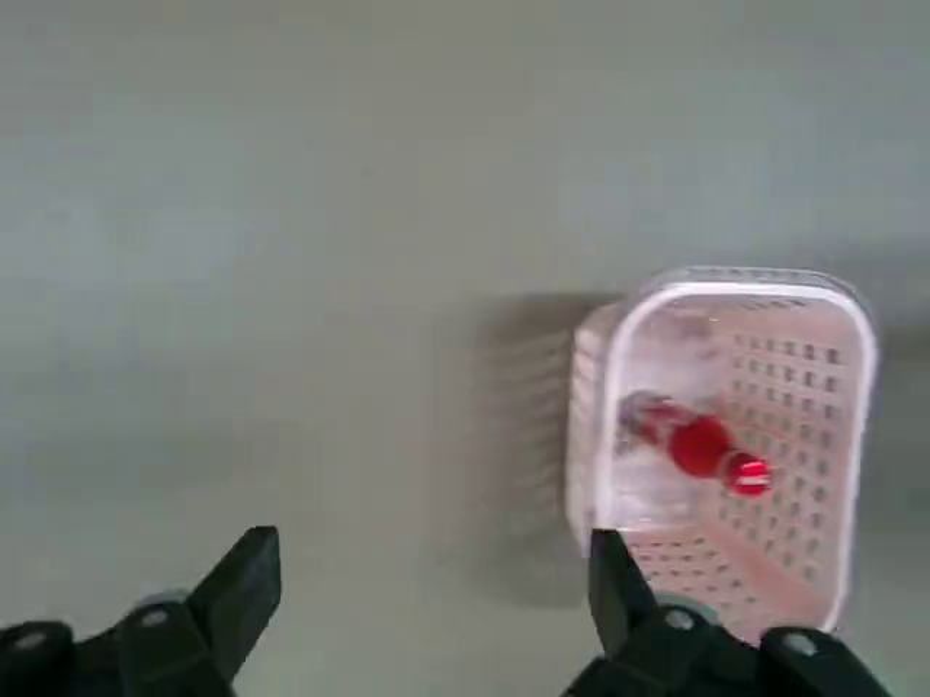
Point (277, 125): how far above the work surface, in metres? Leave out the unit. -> 0.000
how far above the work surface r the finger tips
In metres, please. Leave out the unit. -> 0.376
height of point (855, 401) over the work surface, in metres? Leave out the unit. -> 0.158
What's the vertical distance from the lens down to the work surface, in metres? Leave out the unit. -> 0.524
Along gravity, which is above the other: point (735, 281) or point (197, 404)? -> point (735, 281)
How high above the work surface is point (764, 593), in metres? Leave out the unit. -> 0.107
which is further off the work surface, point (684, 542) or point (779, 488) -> point (779, 488)
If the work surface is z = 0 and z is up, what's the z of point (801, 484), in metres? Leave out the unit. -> 0.111
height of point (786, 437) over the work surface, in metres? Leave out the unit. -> 0.091
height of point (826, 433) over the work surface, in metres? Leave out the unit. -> 0.134
